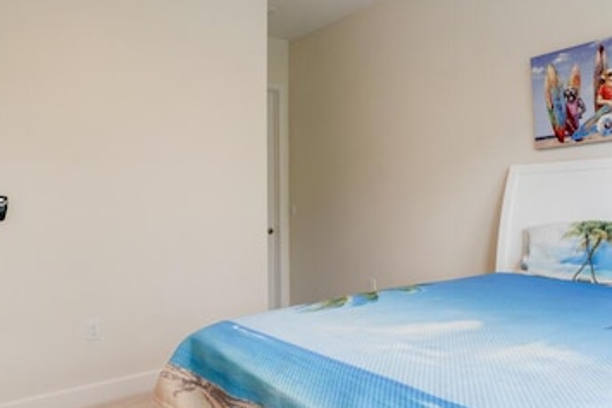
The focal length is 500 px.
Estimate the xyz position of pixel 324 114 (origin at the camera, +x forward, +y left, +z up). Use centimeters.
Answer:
(483, -21, 87)

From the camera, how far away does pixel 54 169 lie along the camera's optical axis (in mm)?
3032

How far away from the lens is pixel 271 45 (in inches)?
206

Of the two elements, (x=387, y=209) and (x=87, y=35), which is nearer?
(x=87, y=35)

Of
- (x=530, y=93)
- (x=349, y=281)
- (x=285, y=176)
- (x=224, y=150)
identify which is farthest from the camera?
(x=285, y=176)

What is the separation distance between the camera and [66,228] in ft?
10.1

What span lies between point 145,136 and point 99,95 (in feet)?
1.10

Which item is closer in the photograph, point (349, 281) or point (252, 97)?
point (252, 97)

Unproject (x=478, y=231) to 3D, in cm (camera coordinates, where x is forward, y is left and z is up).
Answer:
(339, -123, -20)

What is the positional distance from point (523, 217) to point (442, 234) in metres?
0.81

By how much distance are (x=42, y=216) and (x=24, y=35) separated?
967 millimetres

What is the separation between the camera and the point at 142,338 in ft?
10.8

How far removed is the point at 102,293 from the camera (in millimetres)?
3165

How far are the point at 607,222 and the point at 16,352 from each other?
10.5 feet

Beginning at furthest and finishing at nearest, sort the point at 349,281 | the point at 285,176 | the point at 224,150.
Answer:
the point at 285,176 → the point at 349,281 → the point at 224,150

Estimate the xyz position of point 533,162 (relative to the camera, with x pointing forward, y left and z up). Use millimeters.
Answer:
(3030, -1481, 271)

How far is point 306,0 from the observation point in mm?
4245

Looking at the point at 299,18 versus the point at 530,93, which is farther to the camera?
the point at 299,18

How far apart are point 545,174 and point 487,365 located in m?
2.12

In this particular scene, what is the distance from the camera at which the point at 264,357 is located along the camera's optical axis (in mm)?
1435

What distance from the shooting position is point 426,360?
1.21 m

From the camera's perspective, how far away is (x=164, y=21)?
11.0 ft

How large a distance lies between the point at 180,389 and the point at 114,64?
7.15ft
